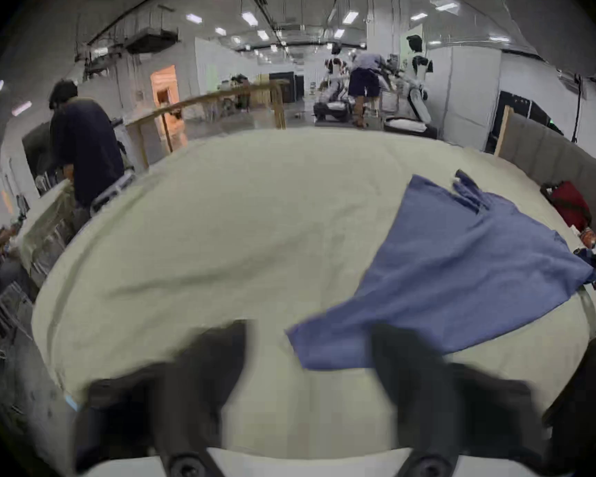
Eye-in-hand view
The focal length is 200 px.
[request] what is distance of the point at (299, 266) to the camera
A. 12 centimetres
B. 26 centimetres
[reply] B.
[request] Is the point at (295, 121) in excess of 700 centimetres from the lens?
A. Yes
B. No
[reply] B.
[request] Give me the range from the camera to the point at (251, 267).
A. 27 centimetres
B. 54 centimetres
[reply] A.
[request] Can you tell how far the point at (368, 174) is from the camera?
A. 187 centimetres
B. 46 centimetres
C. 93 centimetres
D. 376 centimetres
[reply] B.
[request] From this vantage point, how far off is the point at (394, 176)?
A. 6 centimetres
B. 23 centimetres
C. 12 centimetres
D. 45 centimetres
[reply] D.
